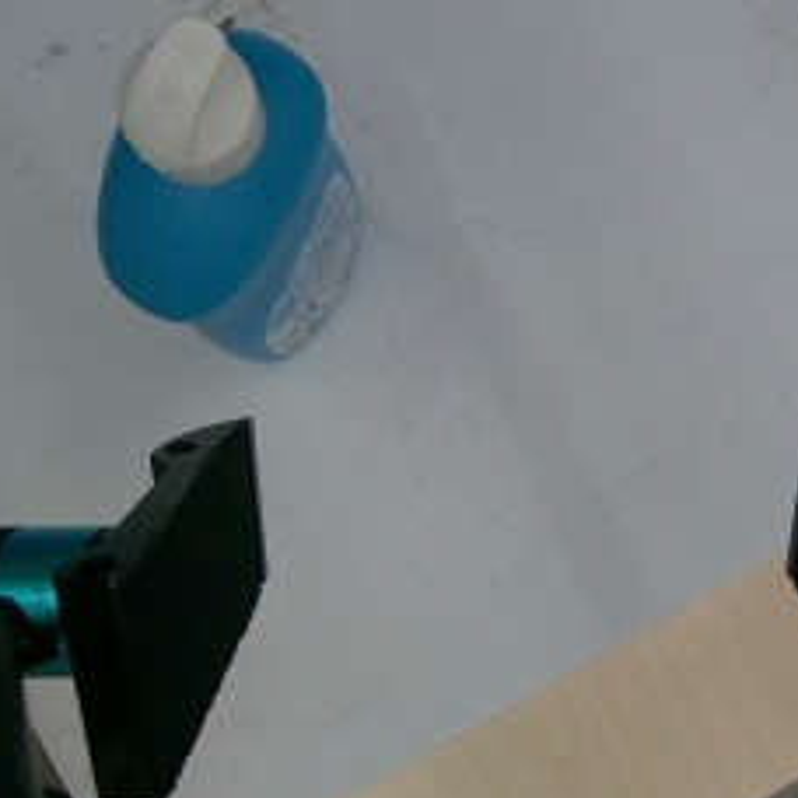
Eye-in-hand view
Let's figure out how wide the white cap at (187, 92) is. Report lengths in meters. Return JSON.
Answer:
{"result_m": 0.032}
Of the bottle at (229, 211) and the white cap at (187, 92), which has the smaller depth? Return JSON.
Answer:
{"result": "white cap"}
